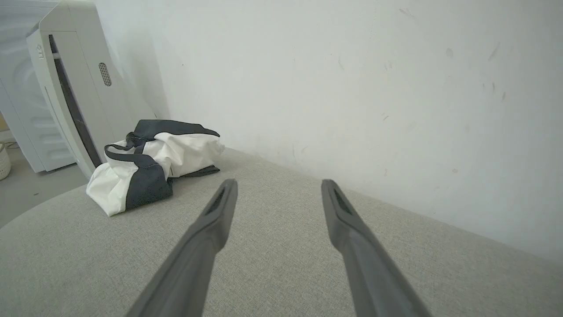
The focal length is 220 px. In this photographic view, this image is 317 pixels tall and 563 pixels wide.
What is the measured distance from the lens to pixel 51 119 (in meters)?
1.208

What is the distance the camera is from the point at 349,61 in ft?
1.537

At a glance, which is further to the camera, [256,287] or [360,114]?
[360,114]

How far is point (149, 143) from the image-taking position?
0.414 m

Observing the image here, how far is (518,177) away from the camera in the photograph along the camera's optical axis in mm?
364

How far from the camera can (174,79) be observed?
92.2 centimetres

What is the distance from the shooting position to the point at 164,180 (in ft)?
1.196

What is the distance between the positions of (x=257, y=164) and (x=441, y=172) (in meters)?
0.396

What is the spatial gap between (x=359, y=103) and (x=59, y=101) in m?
0.988

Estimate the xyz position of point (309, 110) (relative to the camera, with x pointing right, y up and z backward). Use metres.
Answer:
(0.079, 0.127, -0.576)

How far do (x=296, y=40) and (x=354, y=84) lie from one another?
180 millimetres

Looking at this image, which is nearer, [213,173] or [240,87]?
[213,173]

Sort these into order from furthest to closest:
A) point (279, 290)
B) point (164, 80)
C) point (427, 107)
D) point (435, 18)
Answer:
point (164, 80) > point (427, 107) > point (435, 18) > point (279, 290)

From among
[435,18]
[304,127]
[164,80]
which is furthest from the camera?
[164,80]

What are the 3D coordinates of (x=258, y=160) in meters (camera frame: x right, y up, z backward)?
(-0.055, -0.005, -0.565)

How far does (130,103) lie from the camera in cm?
92.6

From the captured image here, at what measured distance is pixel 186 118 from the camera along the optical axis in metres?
0.973

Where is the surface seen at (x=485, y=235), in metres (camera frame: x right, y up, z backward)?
(0.420, -0.157, -0.426)

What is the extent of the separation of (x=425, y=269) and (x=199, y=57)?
2.797 feet

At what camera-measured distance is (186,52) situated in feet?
2.639

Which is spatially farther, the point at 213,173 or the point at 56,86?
the point at 56,86

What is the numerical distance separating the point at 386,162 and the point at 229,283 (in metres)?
0.422

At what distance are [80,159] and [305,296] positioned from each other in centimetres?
112.6
